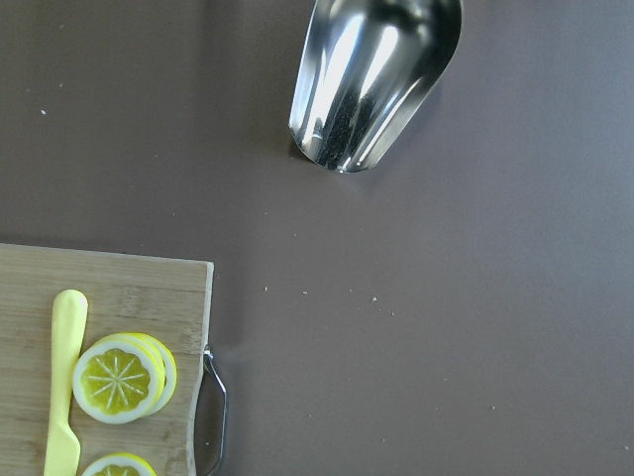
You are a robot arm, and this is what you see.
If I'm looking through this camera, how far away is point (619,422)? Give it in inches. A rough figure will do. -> approx. 14 in
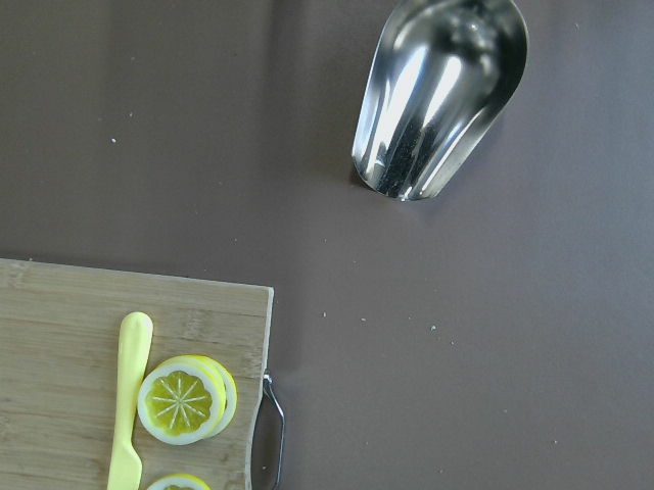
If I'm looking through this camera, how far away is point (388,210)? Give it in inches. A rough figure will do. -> approx. 14 in
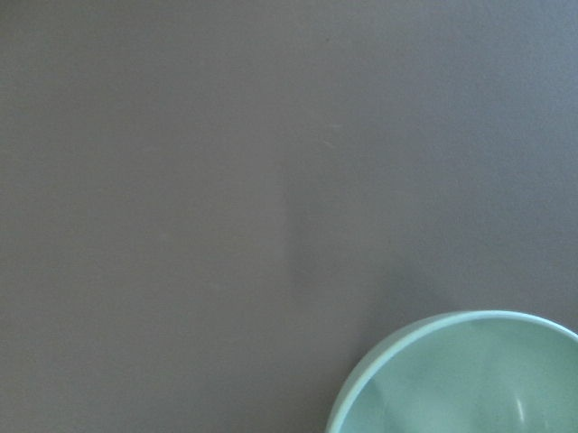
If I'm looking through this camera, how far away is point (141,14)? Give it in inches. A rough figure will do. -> approx. 8 in
